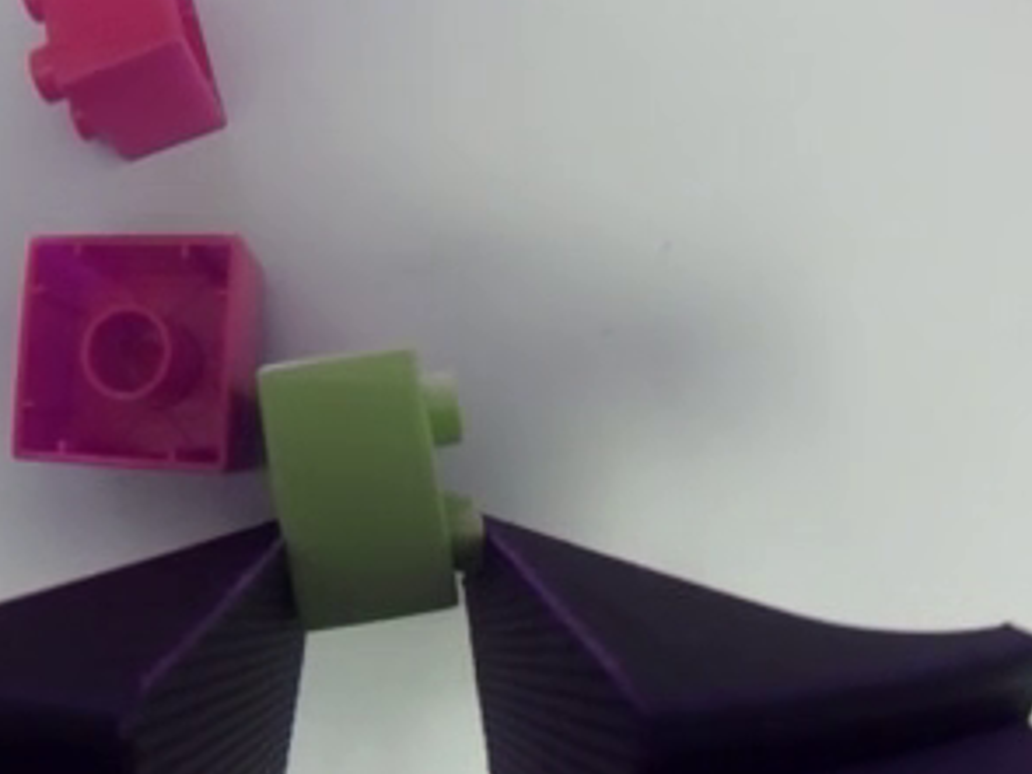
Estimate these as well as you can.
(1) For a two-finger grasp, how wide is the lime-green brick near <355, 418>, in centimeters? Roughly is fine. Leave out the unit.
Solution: 2
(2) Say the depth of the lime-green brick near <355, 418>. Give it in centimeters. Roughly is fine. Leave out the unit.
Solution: 9
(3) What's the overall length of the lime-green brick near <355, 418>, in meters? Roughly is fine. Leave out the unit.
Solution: 0.03
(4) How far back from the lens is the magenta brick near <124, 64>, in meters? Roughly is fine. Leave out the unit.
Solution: 0.10
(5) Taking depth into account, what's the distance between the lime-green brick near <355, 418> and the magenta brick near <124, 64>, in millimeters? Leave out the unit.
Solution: 58
